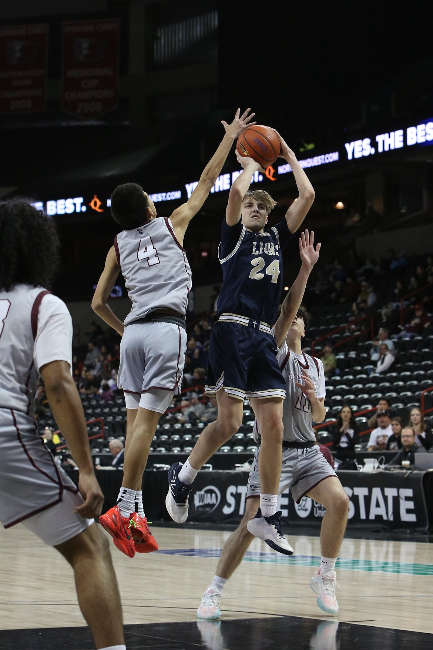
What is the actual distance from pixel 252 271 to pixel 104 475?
9.95 m

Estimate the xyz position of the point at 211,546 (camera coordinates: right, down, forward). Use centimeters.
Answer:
(-7, 269, 1016)

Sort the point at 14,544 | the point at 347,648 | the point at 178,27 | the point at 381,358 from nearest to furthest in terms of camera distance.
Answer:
the point at 347,648 < the point at 14,544 < the point at 381,358 < the point at 178,27

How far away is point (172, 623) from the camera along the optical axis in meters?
4.81

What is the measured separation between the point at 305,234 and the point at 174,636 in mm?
2668

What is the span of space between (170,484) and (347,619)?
137 centimetres

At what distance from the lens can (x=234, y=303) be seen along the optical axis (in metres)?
5.18

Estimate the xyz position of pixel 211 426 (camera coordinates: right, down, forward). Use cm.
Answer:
(-3, 63, 521)

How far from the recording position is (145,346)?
193 inches

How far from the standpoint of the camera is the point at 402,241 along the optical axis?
24.8m

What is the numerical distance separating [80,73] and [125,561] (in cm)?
2524

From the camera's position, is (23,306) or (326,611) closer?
(23,306)

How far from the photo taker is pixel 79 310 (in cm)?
3350

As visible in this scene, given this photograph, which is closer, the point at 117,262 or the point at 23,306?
the point at 23,306

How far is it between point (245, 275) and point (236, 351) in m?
0.49

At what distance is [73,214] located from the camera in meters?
29.7

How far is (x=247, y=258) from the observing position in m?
5.20

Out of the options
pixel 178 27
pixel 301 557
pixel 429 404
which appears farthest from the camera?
pixel 178 27

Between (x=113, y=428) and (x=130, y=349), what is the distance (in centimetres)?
1524

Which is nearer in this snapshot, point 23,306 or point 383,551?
point 23,306

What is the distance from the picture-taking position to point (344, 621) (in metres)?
4.96

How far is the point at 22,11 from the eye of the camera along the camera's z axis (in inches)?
1352

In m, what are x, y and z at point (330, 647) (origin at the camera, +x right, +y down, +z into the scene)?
(0.55, 1.56, 4.05)
